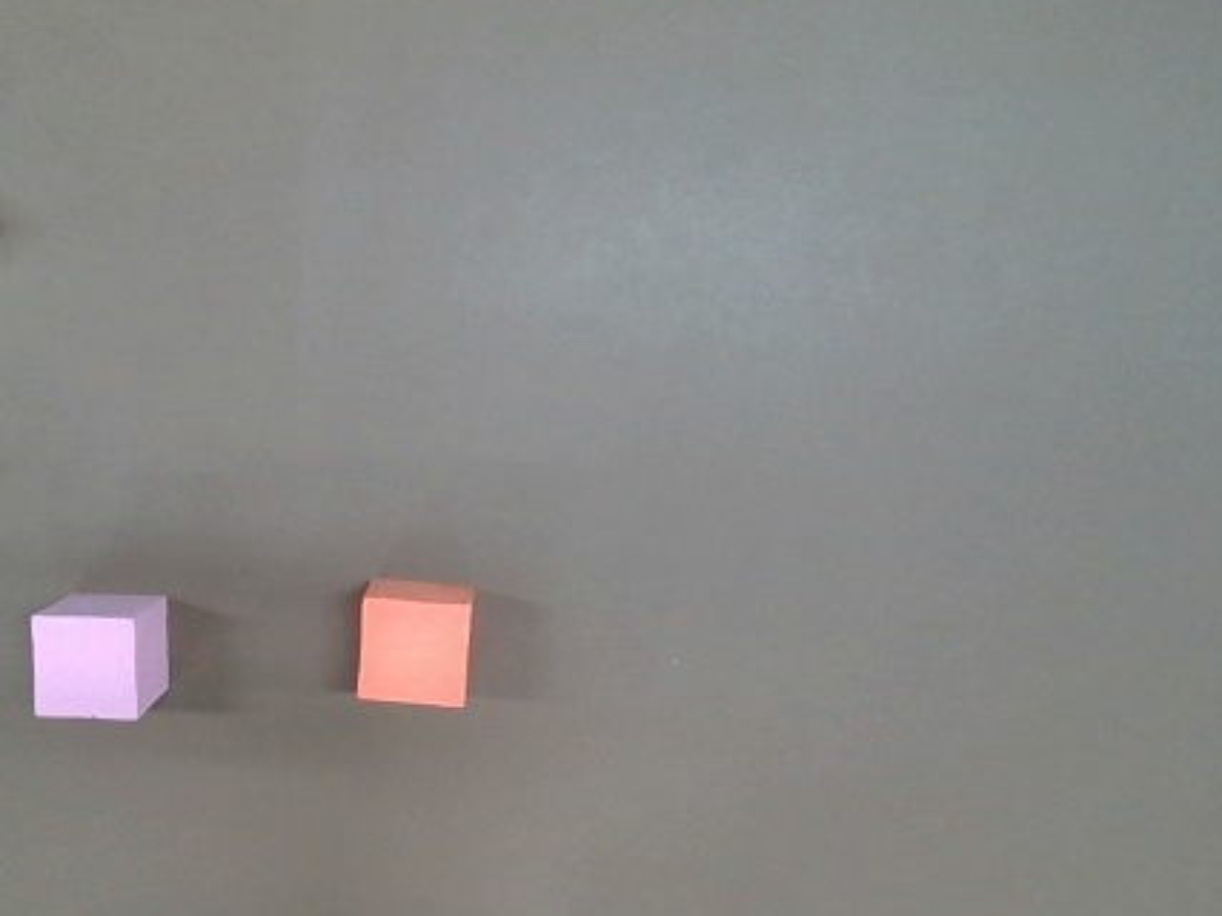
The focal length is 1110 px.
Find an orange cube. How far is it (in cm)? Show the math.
Pixel: (416, 622)
Edges: (362, 639), (468, 647)
Size in pixels = sqrt((468 - 362)**2 + (647 - 639)**2) = 106 px
True size ~ 6.0 cm
Depth = focal length * true size / size in pixels = 1110 * 6.0 / 106 = 62.8 cm
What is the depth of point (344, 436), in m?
0.67
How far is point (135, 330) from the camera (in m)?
0.66
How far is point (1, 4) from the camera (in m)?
0.63
